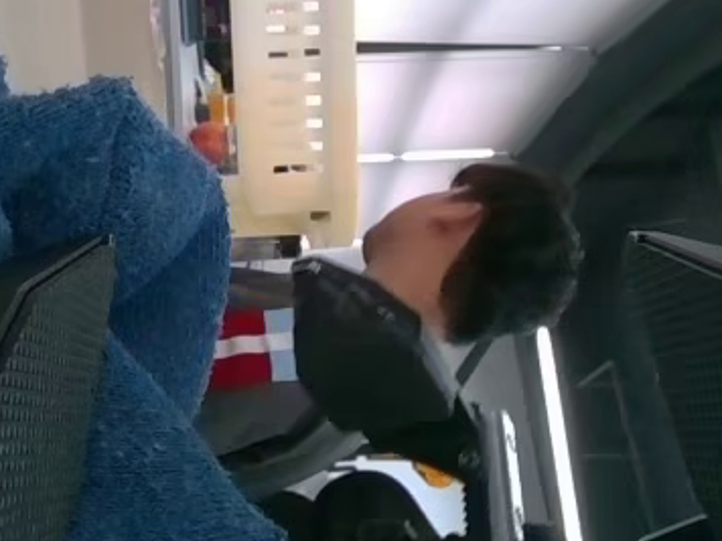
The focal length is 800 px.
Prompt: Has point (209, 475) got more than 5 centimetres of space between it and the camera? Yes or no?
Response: Yes

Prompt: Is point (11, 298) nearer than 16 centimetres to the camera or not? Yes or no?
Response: Yes

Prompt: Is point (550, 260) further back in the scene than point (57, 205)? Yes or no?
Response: Yes

